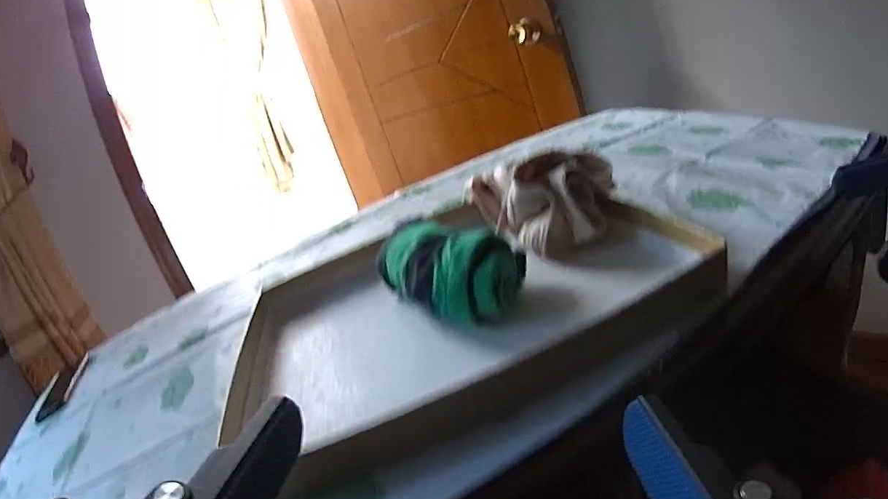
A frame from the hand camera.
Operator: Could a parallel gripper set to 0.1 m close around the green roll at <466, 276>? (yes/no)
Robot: Yes
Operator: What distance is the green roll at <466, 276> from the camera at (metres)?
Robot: ~0.282 m
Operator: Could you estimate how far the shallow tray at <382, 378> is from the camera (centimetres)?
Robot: ~27.8 cm
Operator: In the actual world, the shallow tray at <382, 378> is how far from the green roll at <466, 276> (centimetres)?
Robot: ~8.4 cm
